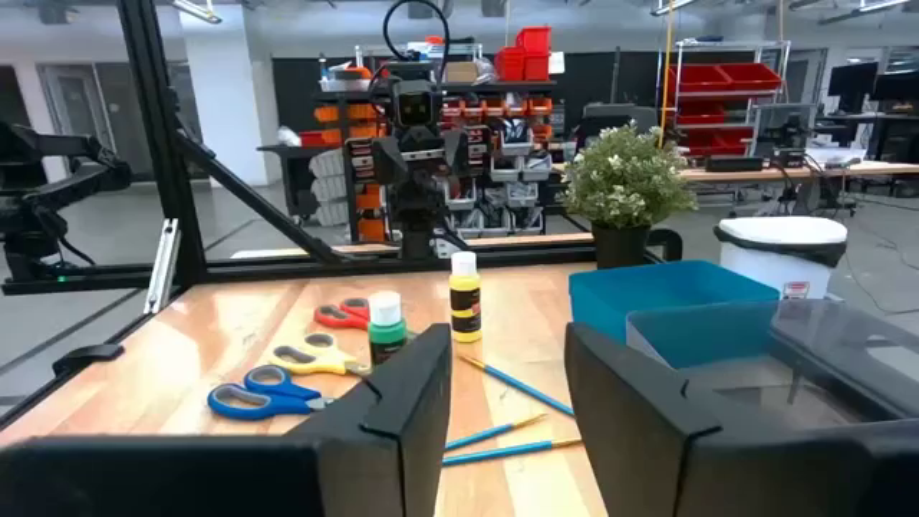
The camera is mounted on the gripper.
<question>Relative move from jaws to the yellow plastic-handled scissors (centimeters)?</question>
<answer>left by 16.6 cm; down by 20.8 cm; forward by 32.3 cm</answer>
<question>side-to-side offset of the bottle @ <464, 279> from fingertips
(Unit: centimeters)</question>
<answer>left by 0.9 cm</answer>
<question>How much reach is still needed along the approach axis to get level with the bottle @ <464, 279> (centimeters)?</question>
<answer>around 36.9 cm</answer>
<question>What lateral offset do the fingertips have to make up to be aligned with the cap @ <384, 300> (centimeters)?</question>
<answer>left by 7.7 cm</answer>
